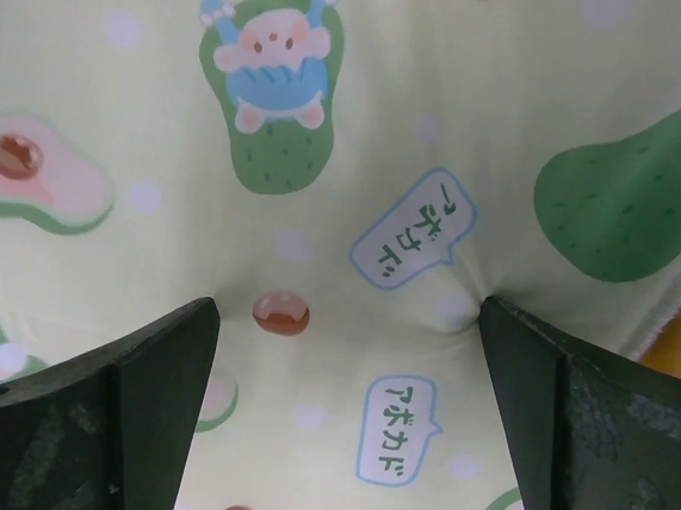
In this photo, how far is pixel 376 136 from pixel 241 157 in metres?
0.040

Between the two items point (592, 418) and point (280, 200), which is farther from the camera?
point (280, 200)

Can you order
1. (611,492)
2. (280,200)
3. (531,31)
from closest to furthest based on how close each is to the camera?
(611,492), (531,31), (280,200)

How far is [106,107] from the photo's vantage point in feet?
0.454

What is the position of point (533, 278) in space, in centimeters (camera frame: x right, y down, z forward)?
(5.8, 0.7, 13.8)

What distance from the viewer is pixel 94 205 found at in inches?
5.81

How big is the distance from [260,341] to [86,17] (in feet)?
0.355

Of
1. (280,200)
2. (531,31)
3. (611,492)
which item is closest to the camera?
(611,492)

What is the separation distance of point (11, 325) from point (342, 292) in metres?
0.113

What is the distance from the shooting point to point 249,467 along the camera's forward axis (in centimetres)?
16.9

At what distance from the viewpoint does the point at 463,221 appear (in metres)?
0.135

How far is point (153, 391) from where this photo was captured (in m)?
0.104

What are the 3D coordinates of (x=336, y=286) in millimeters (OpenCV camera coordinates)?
(-1, 10, 146)

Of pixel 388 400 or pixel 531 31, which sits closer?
pixel 531 31

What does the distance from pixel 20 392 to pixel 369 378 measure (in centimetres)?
10.0

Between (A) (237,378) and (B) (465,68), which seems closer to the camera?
(B) (465,68)

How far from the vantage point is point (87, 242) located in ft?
0.497

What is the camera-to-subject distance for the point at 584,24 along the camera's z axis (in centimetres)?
11.7

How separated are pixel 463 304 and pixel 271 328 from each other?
2.43 inches

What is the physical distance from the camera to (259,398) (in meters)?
0.161

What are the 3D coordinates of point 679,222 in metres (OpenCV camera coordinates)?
(0.093, -0.009, 0.125)

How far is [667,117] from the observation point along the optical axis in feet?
0.393
